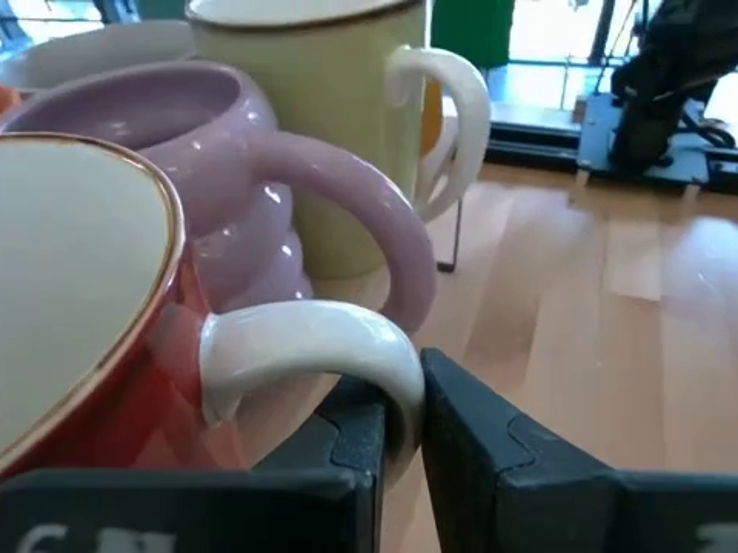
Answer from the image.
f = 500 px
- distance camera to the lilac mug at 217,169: 5 inches
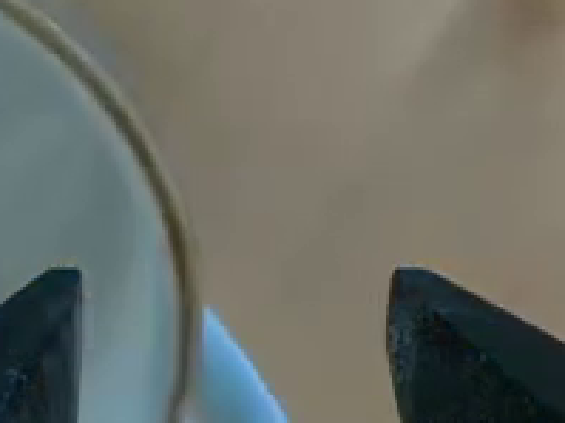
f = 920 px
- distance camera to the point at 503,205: 10 inches
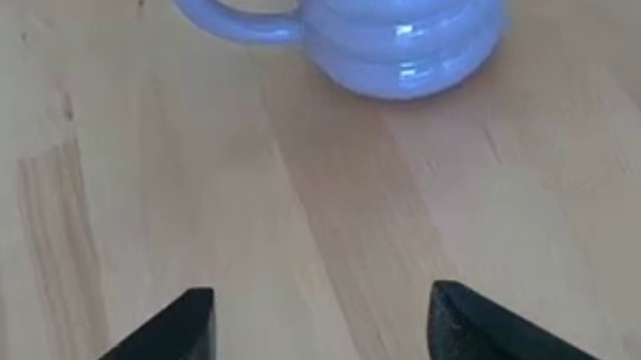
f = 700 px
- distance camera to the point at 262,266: 11 inches
